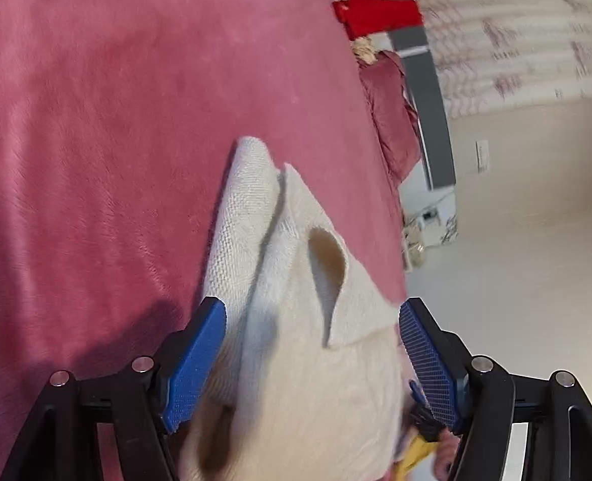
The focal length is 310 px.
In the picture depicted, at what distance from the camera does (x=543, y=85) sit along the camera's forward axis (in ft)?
4.535

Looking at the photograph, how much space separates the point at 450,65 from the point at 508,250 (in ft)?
4.382

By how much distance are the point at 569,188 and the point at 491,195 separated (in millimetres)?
798

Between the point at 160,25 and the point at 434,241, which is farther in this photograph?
the point at 434,241

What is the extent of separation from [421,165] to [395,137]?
1.416 ft

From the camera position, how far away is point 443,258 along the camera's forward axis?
206.3cm

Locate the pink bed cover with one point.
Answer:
(85, 104)

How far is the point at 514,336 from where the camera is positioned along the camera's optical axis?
56.08 inches

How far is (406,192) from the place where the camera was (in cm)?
199.5

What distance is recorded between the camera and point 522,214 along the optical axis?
2022 millimetres

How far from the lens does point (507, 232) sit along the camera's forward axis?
6.485 feet

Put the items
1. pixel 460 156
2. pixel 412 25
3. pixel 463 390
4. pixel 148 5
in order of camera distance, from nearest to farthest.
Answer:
pixel 463 390 → pixel 148 5 → pixel 412 25 → pixel 460 156

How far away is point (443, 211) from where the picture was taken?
2041mm

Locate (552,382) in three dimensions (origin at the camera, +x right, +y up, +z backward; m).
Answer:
(0.075, -0.045, -0.062)

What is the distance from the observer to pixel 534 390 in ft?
0.204

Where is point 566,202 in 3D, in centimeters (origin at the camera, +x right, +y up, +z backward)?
(225.9, 27.6, -186.3)

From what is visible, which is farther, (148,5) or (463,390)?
(148,5)

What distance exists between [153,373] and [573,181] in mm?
2866
